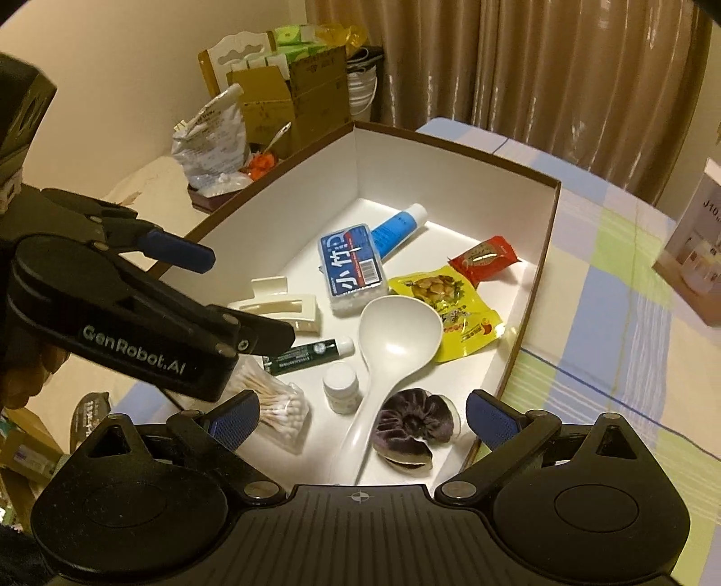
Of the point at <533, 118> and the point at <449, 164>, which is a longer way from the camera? the point at <533, 118>
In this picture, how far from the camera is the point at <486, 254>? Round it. 31 centimetres
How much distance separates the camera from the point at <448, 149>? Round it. 31 centimetres
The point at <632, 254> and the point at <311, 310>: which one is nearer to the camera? the point at <311, 310>
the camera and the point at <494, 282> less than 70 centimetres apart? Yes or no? yes
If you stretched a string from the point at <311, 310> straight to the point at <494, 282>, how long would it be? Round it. 18 centimetres
